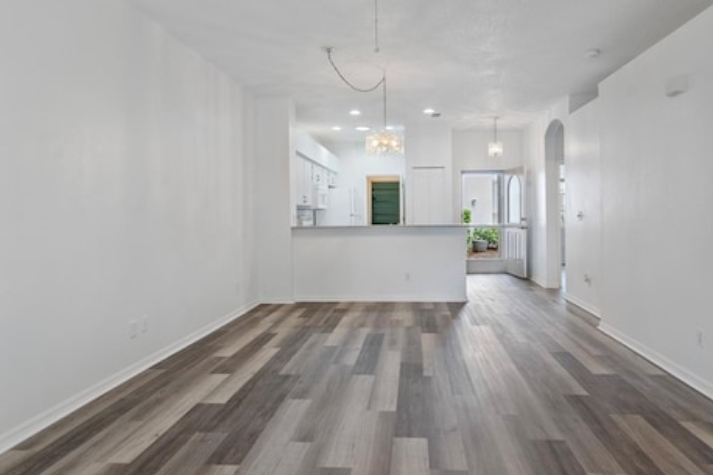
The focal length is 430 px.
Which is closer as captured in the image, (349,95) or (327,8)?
(327,8)

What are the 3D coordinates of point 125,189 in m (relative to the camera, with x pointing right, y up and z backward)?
(-1.69, 0.37, -3.34)

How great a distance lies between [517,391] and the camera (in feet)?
9.36

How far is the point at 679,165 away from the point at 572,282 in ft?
10.6

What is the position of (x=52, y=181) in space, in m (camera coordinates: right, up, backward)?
(-1.78, 0.34, -2.70)

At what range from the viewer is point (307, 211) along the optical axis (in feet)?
24.9

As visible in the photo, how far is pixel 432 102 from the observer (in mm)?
6010

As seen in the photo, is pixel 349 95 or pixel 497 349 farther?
pixel 349 95

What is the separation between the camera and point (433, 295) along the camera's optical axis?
602cm

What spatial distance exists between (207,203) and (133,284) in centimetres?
137

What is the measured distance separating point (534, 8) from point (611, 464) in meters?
3.13

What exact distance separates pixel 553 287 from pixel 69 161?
6.44m

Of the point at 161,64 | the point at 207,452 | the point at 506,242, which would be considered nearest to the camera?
the point at 207,452

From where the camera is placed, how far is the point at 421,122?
736 centimetres

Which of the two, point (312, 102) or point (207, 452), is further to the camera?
point (312, 102)

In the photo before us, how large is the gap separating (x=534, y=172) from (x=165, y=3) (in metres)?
6.02

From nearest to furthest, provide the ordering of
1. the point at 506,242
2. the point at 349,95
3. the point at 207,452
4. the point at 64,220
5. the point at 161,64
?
1. the point at 207,452
2. the point at 64,220
3. the point at 161,64
4. the point at 349,95
5. the point at 506,242

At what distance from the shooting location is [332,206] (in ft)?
32.0

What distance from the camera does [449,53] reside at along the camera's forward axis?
13.7 ft

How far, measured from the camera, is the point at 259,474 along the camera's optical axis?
209 centimetres

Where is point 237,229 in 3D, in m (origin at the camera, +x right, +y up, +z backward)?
(-1.42, 0.11, -5.37)

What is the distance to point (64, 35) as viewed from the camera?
9.05 ft

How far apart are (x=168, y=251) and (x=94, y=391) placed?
1.24m
